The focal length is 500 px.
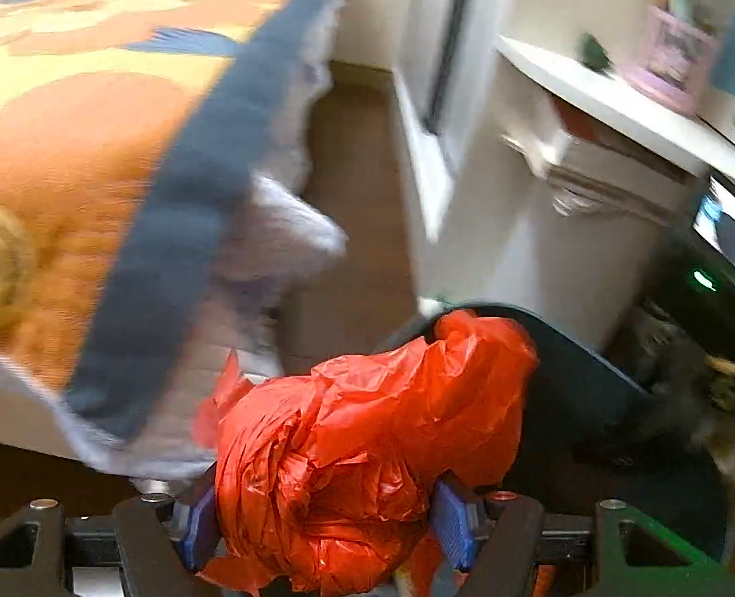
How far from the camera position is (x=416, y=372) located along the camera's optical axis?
0.118 metres

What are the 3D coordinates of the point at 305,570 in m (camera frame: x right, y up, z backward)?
(-0.014, -0.064, -0.109)

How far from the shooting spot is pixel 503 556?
76mm

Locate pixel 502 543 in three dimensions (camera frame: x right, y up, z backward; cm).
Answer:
(2.5, -4.2, -8.1)

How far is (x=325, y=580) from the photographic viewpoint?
10.9cm

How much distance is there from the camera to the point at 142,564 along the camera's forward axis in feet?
0.228

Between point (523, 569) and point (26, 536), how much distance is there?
8.9 cm

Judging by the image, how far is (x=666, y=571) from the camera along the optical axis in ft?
0.213

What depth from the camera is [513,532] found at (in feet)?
0.278

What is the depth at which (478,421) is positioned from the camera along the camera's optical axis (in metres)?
0.119

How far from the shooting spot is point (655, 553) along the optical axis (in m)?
0.076

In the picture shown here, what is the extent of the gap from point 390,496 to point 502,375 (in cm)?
4.0

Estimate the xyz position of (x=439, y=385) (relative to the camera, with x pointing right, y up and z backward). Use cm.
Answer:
(1.7, -1.9, -11.5)

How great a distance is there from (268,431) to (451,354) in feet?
0.151

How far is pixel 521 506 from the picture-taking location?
0.097 m
